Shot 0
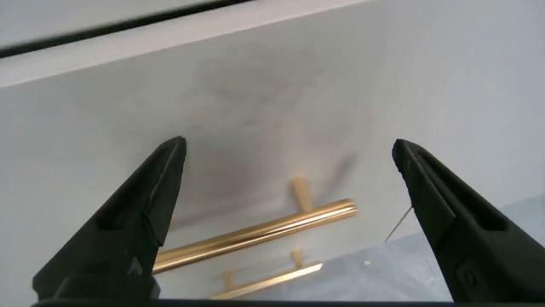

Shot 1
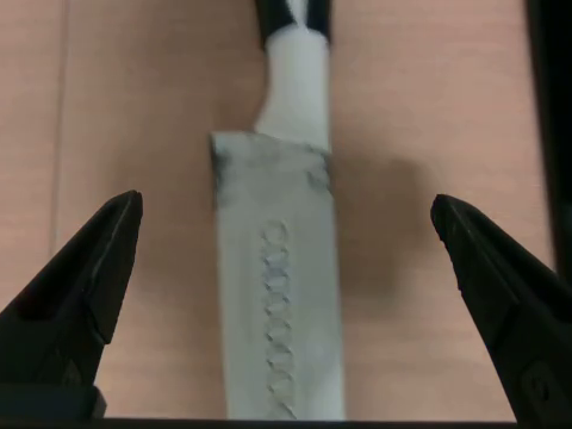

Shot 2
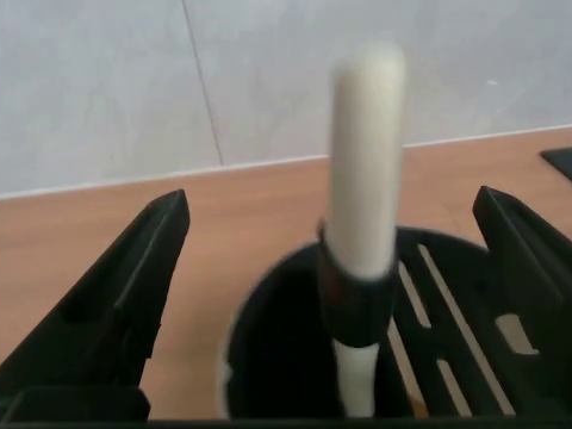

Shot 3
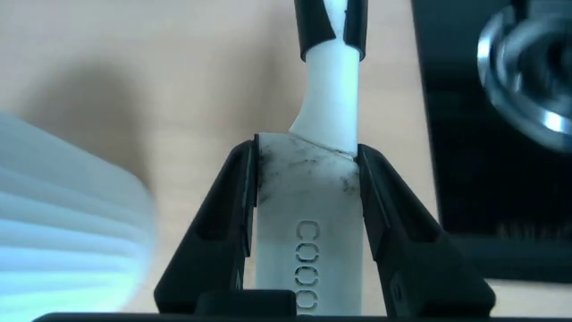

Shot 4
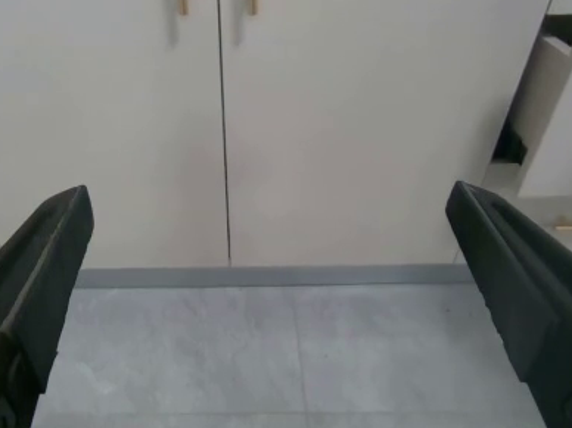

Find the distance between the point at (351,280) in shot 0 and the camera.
58.2 cm from the camera.
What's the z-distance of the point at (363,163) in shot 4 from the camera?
78.3 cm or so.
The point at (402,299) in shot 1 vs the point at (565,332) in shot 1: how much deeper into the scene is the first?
The point at (402,299) in shot 1 sits 9.2 cm further back.
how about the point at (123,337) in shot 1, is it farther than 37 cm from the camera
no
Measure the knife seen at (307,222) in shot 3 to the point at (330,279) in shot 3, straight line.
Just about 2.5 cm.
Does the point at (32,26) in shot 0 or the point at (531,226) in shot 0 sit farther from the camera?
I'd go with the point at (531,226) in shot 0.
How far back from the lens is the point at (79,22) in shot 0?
It's about 11.6 cm away.
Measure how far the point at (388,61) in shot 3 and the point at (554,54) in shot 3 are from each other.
Just about 20.7 cm.
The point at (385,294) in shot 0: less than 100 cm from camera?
yes
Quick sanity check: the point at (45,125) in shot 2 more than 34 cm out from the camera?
yes
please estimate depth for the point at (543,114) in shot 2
It's 70.8 cm away.
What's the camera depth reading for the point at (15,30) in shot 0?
The depth is 11.0 cm.
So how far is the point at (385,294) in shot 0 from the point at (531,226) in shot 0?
I get 36.9 cm.
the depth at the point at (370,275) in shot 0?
Looks like 58.5 cm.
